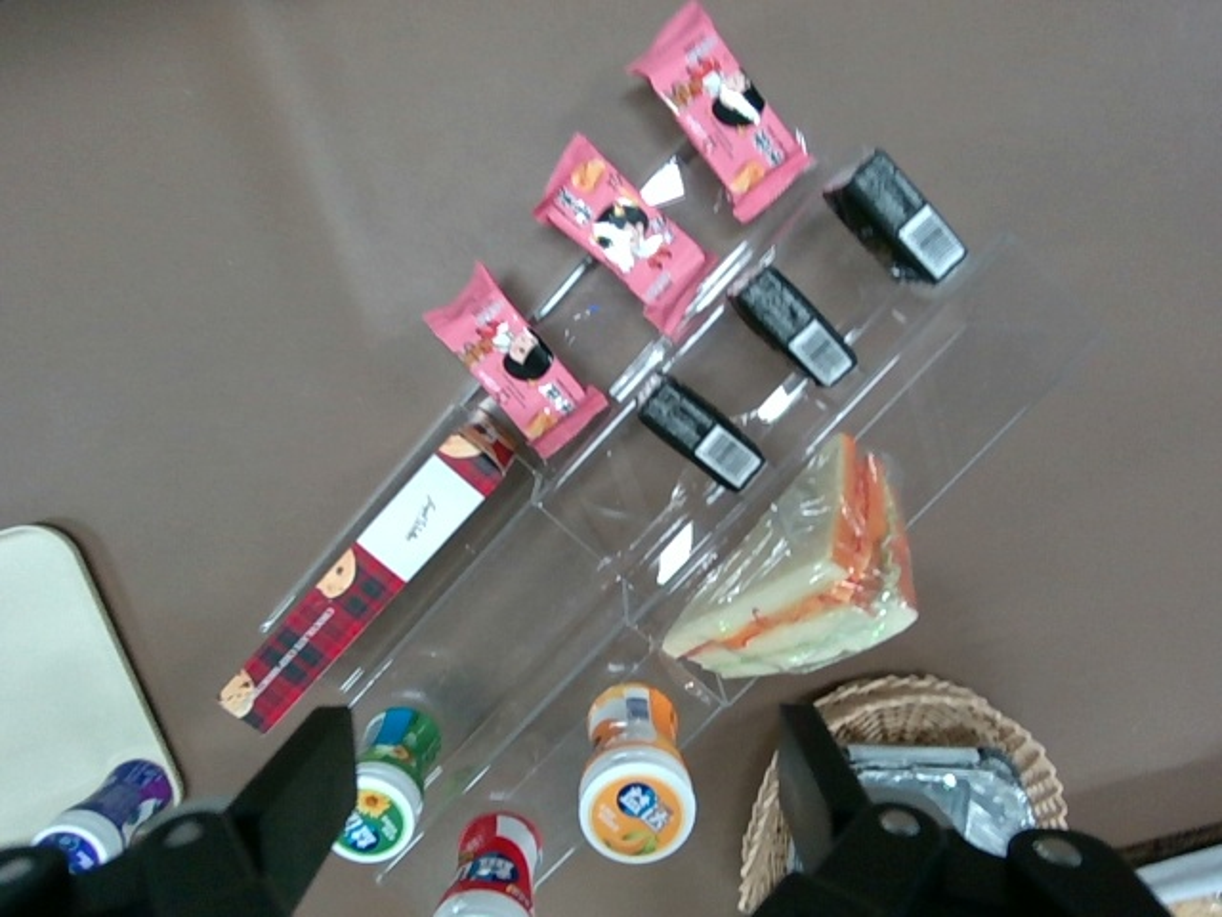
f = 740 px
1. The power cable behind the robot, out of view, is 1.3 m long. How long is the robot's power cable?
1.3 m
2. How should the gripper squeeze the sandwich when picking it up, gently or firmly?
Gently
3. Checking: how far is the sandwich located at (814, 572) from my camera right now?
approximately 30.3 cm
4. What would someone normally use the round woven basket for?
Holding small items
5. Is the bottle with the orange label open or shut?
Shut
6. What's the actual width across the sandwich located at (814, 572)?
approximately 11.9 cm
